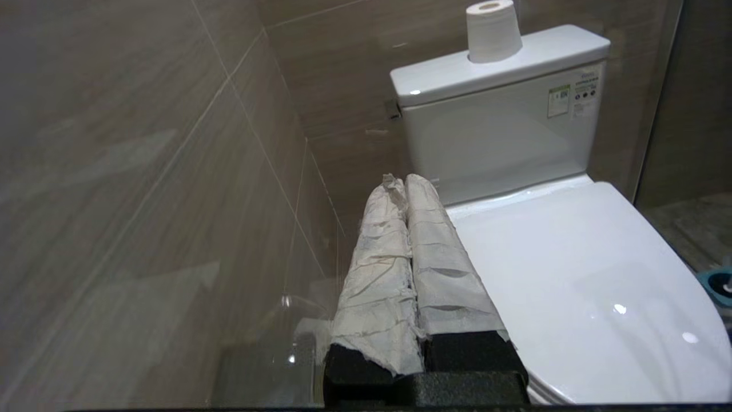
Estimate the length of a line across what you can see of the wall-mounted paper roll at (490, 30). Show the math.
Physical size: about 9.7 cm
Edge pixels: (468, 35), (517, 26)
Size in the image = sqrt((517 - 468)^2 + (35 - 26)^2) = 50 px
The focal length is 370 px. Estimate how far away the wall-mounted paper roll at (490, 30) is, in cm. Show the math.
Distance from the camera = focal length * physical size / size in the image = 370 * 9.7 / 50 = 71.8 cm
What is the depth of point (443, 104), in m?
0.741
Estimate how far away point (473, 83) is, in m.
0.720
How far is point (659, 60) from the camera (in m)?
0.977
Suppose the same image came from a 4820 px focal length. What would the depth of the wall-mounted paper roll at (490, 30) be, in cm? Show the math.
Distance from the camera = focal length * physical size / size in the image = 4820 * 9.7 / 50 = 935.1 cm
